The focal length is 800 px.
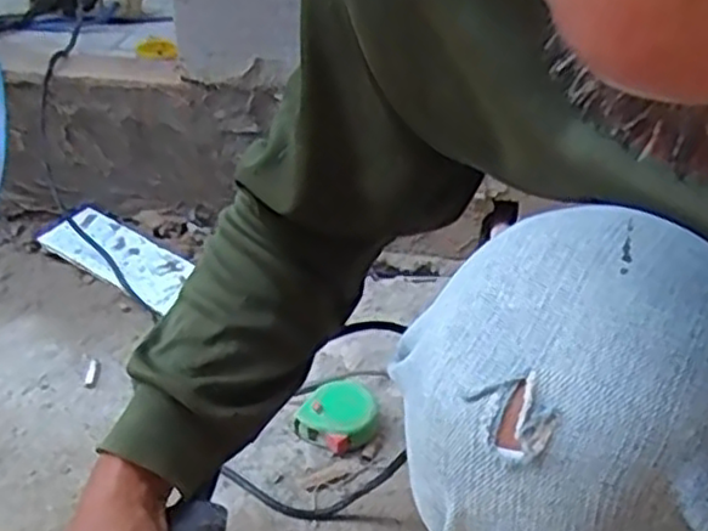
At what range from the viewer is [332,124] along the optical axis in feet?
1.284

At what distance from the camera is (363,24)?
0.307m

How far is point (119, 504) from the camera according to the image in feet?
1.429

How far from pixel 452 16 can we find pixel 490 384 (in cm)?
13.4

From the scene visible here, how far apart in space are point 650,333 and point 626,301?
0.036 feet

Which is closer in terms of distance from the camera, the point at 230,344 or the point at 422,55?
the point at 422,55

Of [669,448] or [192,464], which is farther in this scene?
[192,464]

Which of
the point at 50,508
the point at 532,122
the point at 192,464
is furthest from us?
the point at 50,508

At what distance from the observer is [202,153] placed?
959 mm

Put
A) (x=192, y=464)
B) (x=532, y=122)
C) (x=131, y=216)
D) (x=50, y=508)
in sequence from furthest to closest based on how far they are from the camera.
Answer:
(x=131, y=216), (x=50, y=508), (x=192, y=464), (x=532, y=122)

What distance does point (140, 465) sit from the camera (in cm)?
44.2

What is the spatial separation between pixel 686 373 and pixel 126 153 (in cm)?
85.5

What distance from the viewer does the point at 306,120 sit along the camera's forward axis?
395 millimetres

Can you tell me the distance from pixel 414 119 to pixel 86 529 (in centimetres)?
28.8

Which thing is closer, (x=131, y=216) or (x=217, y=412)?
(x=217, y=412)

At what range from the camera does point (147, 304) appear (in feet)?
2.912

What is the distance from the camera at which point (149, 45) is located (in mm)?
1081

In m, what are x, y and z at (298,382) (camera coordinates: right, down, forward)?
(-0.036, 0.074, 0.513)

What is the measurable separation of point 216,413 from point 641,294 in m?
0.299

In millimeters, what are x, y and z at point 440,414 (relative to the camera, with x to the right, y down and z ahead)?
(25, 44, 235)

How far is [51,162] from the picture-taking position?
0.969 metres

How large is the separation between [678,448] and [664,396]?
1.5cm

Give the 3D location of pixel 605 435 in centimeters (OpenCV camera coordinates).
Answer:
(6.7, 4.5, 21.4)
